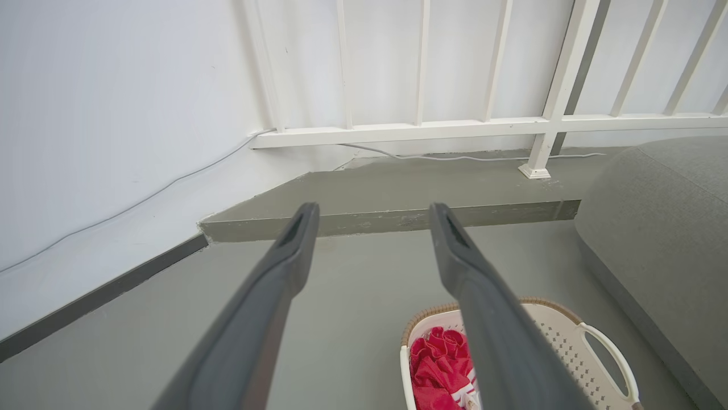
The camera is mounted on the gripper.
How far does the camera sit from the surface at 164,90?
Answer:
56 cm
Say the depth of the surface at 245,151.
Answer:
75 cm
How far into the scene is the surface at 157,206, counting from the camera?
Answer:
64 cm
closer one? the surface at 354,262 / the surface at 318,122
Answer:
The surface at 354,262
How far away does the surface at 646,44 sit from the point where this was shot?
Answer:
67 cm
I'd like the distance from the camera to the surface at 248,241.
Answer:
78 cm
